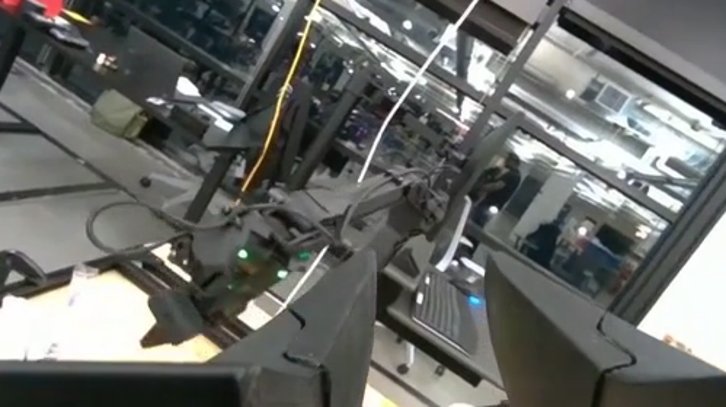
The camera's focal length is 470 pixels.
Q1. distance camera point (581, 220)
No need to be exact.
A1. 342 cm.

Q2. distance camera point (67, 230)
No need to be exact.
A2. 235 cm.

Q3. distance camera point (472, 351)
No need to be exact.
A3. 122 cm.

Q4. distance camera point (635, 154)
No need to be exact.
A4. 329 cm.

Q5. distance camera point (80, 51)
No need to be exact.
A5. 214 cm.

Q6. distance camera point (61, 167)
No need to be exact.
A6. 283 cm.

